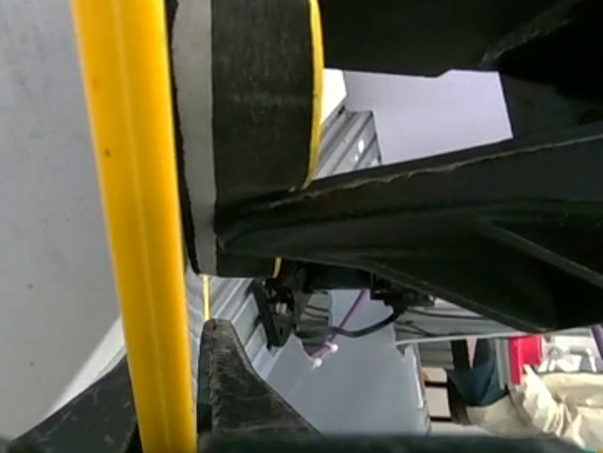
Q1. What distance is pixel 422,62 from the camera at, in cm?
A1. 13.9 cm

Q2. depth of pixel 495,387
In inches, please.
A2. 72.1 in

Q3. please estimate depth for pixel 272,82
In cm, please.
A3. 8.3 cm

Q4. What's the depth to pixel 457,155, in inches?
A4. 3.8 in

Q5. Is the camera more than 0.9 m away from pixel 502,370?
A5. yes

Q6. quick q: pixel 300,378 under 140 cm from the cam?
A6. yes

